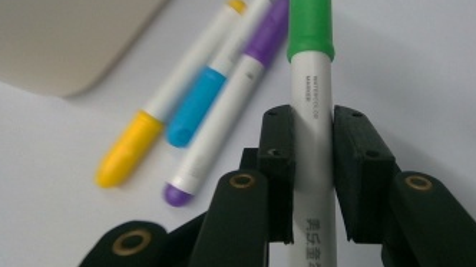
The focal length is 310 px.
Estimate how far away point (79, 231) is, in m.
0.176
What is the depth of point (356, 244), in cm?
14.4
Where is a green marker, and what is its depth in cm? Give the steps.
Position in the image: (311, 46)
Edges: (295, 115), (332, 115)
Apparent size = 332 - 295 = 37 px
True size: about 1.2 cm
Depth = focal length * true size / apparent size = 310 * 1.2 / 37 = 10.1 cm
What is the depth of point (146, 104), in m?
0.197
